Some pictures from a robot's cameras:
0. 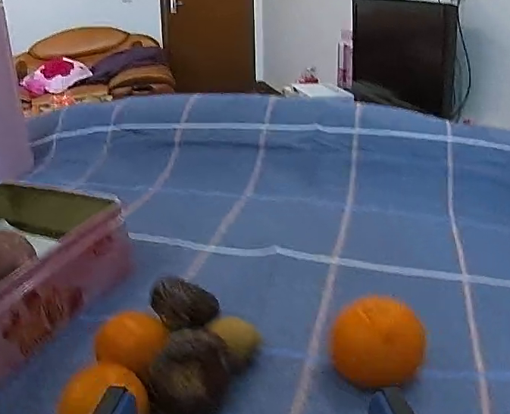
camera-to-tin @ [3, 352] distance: 0.21 meters
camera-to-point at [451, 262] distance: 0.31 meters
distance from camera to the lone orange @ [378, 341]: 0.19 meters
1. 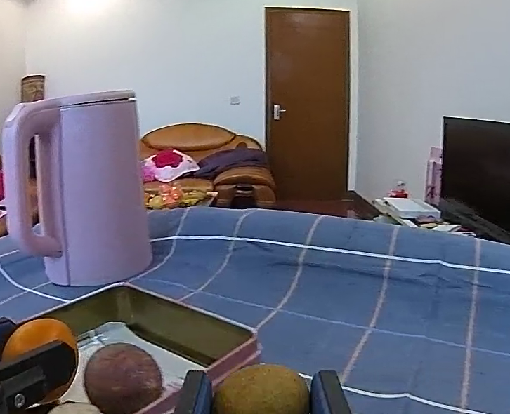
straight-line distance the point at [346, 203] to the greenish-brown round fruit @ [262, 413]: 4.45 meters
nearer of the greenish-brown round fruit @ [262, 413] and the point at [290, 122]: The greenish-brown round fruit @ [262, 413]
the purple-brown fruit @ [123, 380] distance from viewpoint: 0.22 meters
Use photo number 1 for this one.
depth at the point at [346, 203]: 4.45 meters
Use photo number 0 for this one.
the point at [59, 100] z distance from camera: 2.94 meters
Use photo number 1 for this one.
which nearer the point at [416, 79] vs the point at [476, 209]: The point at [476, 209]
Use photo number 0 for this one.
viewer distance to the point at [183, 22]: 4.13 meters
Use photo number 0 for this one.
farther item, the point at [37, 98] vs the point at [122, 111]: The point at [37, 98]
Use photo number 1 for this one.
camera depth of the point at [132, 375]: 0.22 meters
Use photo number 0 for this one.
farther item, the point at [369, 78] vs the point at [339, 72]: The point at [339, 72]
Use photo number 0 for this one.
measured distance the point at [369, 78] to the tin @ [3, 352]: 2.07 meters
